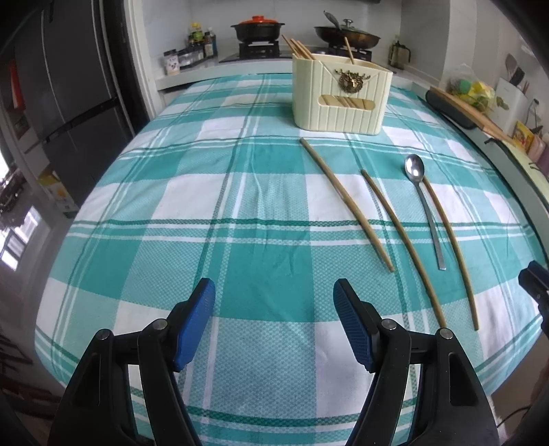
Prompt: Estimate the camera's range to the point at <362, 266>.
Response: 17.1 cm

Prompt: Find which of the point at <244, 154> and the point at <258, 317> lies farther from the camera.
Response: the point at <244, 154>

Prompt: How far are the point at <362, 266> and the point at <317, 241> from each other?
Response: 4.7 cm

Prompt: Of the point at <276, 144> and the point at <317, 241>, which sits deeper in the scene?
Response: the point at <276, 144>

